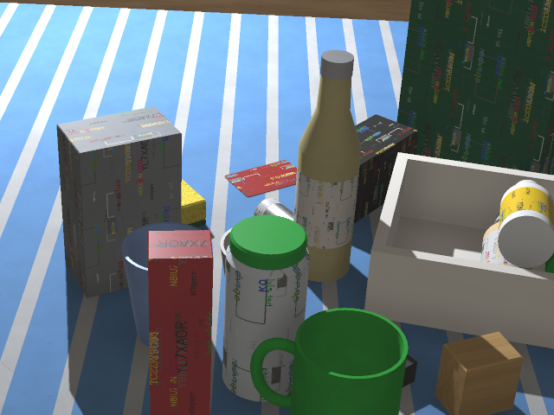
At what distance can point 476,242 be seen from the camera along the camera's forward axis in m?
1.15

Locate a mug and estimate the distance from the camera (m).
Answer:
(339, 353), 0.896 m

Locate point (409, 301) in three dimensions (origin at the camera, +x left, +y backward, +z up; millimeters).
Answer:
(-125, -1012, -88)

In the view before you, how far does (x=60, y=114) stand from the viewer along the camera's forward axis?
1.36 metres

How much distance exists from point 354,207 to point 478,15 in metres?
0.26

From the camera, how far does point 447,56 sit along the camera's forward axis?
1.19m

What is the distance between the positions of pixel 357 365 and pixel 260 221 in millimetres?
146

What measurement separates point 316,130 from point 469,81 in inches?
10.12

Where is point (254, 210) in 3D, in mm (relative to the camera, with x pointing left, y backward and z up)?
(25, -1187, -3)

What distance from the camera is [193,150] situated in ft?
4.26

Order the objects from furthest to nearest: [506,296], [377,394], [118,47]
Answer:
[118,47] > [506,296] > [377,394]

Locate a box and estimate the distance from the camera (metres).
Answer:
(115, 189), 0.988 metres

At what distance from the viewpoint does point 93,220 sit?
993 mm

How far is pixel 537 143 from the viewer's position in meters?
1.15

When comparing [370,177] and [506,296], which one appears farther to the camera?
[370,177]

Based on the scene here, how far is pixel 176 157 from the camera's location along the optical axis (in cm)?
100.4

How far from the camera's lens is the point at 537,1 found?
108.7 cm

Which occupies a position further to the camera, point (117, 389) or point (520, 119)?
point (520, 119)
